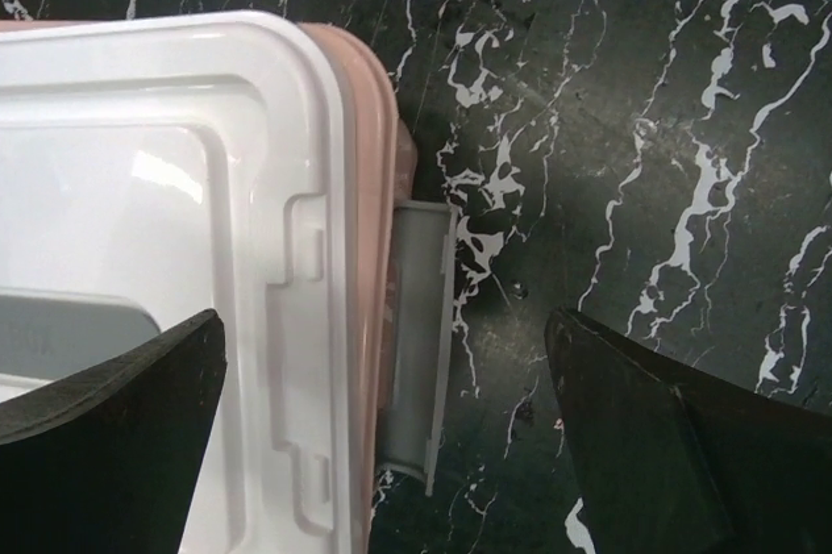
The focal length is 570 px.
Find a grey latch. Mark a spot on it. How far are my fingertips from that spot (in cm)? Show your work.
Where the fingertips would meet: at (387, 318), depth ≈ 14.9 cm
Grey latch: at (411, 420), depth ≈ 21.4 cm
Forward = object depth - fingertip depth = 21.4 - 14.9 = 6.5 cm
Right of the fingertips ≈ 0.8 cm
Down from the fingertips ≈ 4.7 cm
Distance = sqrt(forward^2 + right^2 + down^2) = sqrt(6.5^2 + 0.8^2 + 4.7^2) = 8.1 cm
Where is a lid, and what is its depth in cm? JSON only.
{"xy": [96, 161], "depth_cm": 19.3}
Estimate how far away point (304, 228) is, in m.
0.172
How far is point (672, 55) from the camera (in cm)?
28.0
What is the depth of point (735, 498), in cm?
6.8
